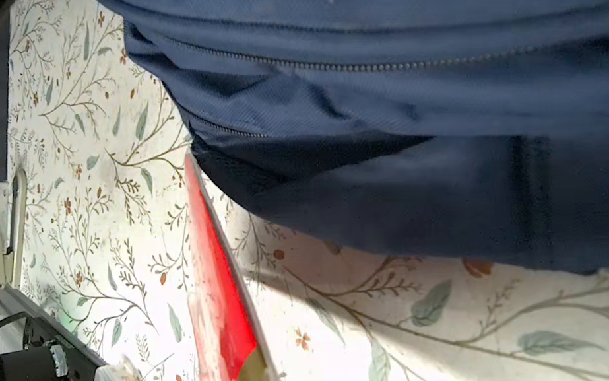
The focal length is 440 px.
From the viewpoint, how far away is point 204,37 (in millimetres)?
132

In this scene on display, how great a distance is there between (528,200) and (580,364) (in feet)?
0.204

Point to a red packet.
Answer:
(221,310)

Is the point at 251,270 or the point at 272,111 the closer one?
the point at 272,111

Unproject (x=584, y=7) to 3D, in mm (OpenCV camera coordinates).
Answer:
(49, -30, 88)

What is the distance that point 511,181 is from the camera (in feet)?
0.437

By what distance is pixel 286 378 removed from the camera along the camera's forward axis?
240 mm

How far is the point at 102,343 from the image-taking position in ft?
1.294

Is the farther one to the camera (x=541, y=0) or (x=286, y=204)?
(x=286, y=204)

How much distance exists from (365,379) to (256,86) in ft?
0.442

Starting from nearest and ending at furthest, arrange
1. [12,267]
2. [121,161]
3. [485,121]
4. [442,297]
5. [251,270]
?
[485,121] → [442,297] → [251,270] → [121,161] → [12,267]

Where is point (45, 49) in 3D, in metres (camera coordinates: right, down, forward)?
(-0.306, -0.154, 0.506)

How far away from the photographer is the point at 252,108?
163 mm

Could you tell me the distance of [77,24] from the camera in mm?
446

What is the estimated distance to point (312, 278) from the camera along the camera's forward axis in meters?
0.231

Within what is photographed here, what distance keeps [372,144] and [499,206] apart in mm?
43

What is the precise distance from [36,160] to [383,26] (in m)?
0.544

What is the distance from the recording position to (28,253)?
54.4cm
